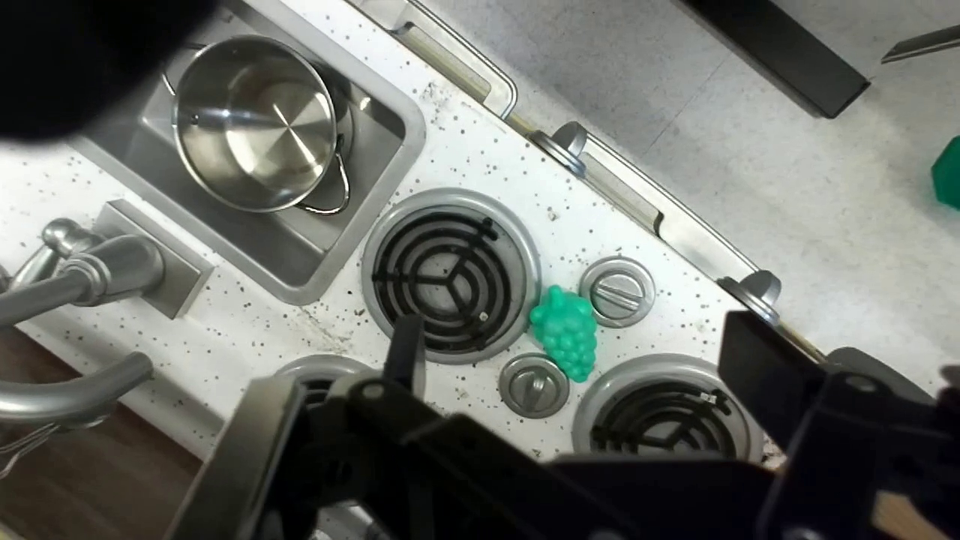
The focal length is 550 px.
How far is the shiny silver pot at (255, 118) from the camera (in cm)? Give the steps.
Actual size ~ 12.3 cm
Edge pixels: (239, 36), (272, 211)
Size in pixels = sqrt((272 - 239)**2 + (211 - 36)**2) = 178 px
Distance = focal length * actual size / size in pixels = 550 * 12.3 / 178 = 38.0 cm
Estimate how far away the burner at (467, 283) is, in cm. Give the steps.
Actual size ~ 12.9 cm
Edge pixels: (375, 226), (526, 320)
Size in pixels = sqrt((526 - 375)**2 + (320 - 226)**2) = 178 px
Distance = focal length * actual size / size in pixels = 550 * 12.9 / 178 = 39.9 cm
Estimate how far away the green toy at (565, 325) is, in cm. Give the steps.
Actual size ~ 5.6 cm
Edge pixels: (541, 301), (595, 355)
Size in pixels = sqrt((595 - 541)**2 + (355 - 301)**2) = 76 px
Distance = focal length * actual size / size in pixels = 550 * 5.6 / 76 = 40.5 cm
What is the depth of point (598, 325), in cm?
40.5
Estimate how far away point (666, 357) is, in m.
0.401
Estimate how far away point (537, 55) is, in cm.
89.7
